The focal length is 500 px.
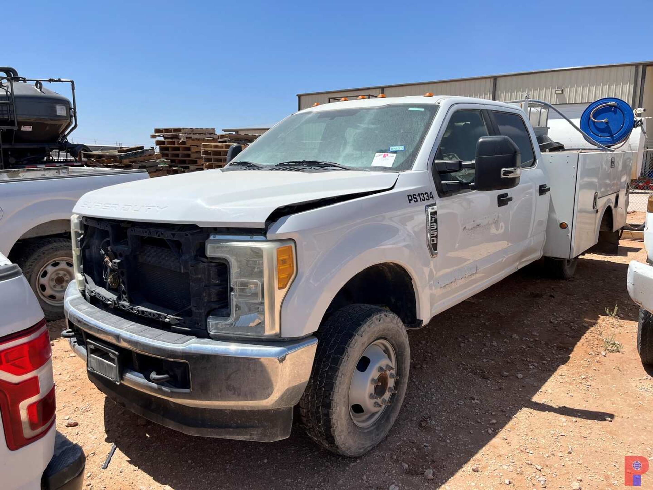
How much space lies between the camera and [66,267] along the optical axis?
190 inches

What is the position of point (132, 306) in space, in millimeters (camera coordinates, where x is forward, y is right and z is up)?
(2576, -1006, -320)

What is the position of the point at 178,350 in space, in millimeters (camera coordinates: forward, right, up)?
(2234, -668, -475)

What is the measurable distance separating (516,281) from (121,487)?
5.14m

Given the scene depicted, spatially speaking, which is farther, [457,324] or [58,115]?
[58,115]

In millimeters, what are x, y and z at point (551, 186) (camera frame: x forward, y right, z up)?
(5184, 2343, 605)

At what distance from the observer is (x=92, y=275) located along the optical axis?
3.01 metres

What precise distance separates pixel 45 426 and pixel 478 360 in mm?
3391

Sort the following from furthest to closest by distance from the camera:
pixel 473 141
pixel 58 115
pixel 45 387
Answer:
pixel 58 115 → pixel 473 141 → pixel 45 387

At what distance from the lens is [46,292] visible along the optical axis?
4.75 meters

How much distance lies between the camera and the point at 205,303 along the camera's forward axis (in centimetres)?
230

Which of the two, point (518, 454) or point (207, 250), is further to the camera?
point (518, 454)

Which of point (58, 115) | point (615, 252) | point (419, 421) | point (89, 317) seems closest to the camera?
point (89, 317)

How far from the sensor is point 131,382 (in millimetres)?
2434

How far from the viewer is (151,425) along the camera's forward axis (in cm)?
320

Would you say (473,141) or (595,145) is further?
(595,145)

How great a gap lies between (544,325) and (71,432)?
417 cm

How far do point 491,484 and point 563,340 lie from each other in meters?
2.37

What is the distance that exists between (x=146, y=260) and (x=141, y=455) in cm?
118

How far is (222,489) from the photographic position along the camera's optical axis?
2576 mm

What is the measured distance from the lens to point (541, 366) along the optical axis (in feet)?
13.3

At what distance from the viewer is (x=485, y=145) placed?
3.12 metres

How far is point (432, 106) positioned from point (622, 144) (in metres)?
6.33
